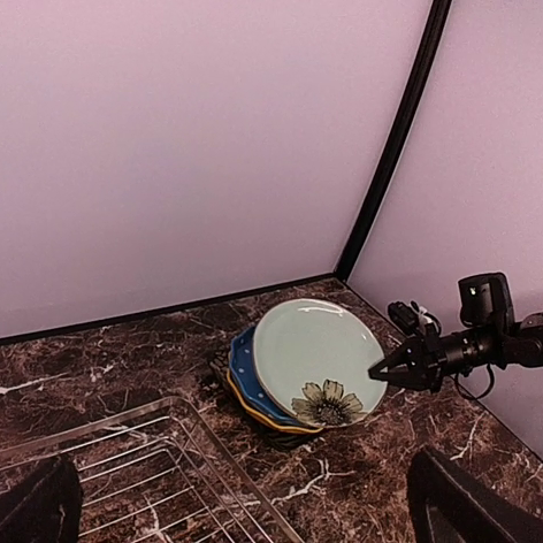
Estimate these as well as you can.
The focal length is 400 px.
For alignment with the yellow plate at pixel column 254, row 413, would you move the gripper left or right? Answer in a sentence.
Relative to the gripper, the yellow plate at pixel column 254, row 413 is on the right.
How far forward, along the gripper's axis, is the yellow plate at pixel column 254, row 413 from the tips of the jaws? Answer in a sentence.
For the fingertips to be even with the yellow plate at pixel column 254, row 413, the arm must advance 30.9 centimeters.
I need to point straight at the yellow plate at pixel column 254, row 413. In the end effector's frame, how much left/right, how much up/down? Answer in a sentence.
It's 2.0 centimeters right and 28.5 centimeters down in the gripper's frame.
